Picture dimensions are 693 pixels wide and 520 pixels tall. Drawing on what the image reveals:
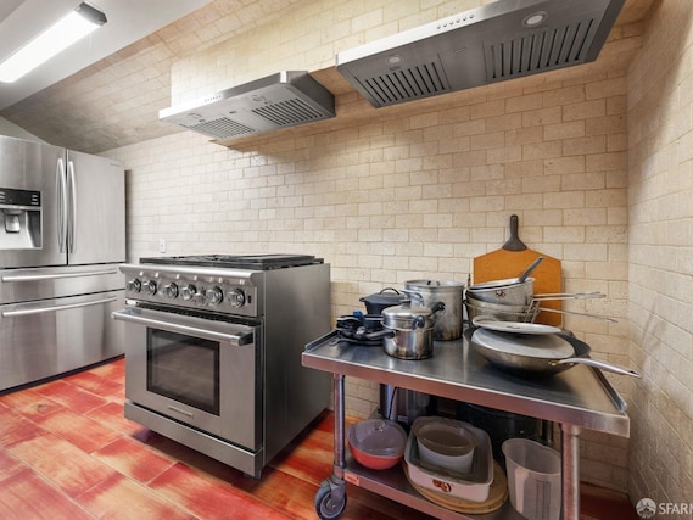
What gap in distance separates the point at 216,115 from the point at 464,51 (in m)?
1.40

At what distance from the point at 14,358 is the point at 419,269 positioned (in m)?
3.10

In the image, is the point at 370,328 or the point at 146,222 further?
the point at 146,222

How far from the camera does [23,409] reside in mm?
2131

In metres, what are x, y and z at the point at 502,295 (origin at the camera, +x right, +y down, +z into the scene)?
(0.68, 0.16, 1.48)

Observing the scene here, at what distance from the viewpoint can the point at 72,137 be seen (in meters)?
3.43

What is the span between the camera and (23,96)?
275 cm

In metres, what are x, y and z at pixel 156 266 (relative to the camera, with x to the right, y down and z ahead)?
(-1.10, 0.04, 1.82)

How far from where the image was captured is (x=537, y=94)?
171cm

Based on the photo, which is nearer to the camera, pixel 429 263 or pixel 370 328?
pixel 370 328

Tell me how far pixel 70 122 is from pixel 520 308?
4374 mm

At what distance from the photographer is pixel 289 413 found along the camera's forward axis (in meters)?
1.78

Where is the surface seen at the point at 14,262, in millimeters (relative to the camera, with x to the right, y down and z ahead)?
(-2546, 19, 2341)

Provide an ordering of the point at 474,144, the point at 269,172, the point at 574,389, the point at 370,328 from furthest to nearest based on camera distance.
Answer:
the point at 269,172 > the point at 474,144 > the point at 370,328 > the point at 574,389

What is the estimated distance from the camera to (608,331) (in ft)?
5.30

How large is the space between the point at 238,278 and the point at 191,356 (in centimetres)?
58

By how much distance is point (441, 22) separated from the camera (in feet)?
3.96

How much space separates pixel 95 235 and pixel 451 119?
10.2 feet

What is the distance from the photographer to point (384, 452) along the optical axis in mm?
1411

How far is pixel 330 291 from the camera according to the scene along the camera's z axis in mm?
2235

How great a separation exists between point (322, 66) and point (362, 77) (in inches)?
13.3

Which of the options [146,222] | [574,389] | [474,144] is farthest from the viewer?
[146,222]

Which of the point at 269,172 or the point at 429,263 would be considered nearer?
the point at 429,263
